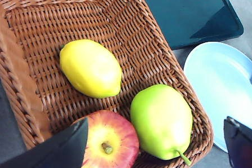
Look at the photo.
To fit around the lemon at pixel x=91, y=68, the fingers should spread 6.6 cm.
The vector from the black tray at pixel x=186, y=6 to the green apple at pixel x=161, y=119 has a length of 29.2 cm.
